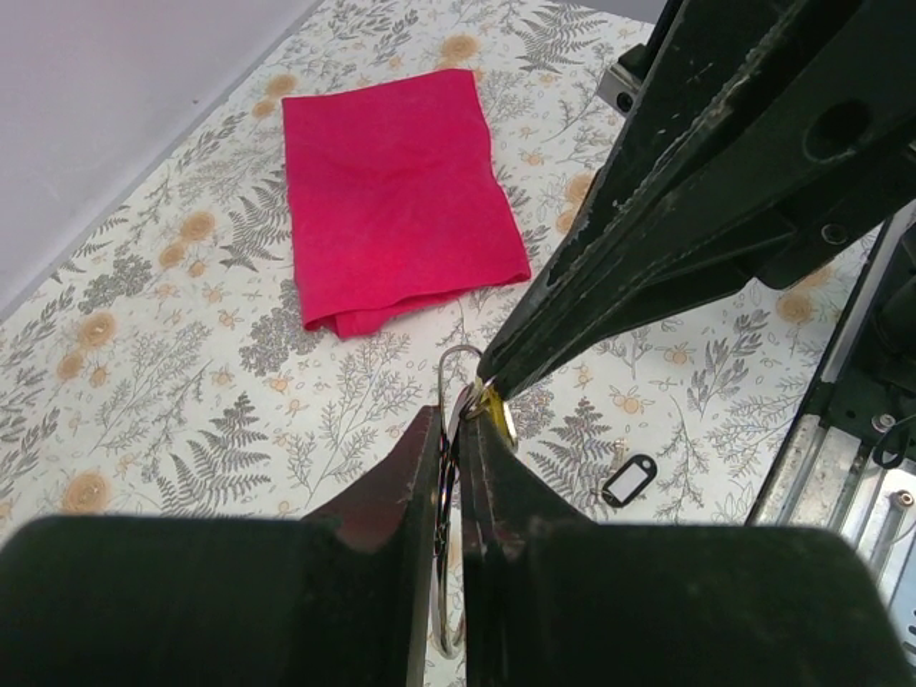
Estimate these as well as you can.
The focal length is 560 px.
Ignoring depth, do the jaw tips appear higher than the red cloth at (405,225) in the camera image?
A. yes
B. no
B. no
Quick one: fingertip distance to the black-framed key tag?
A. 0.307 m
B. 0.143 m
A. 0.307 m
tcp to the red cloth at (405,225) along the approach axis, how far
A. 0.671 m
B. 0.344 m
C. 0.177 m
B. 0.344 m
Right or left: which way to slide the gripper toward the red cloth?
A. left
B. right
A. left
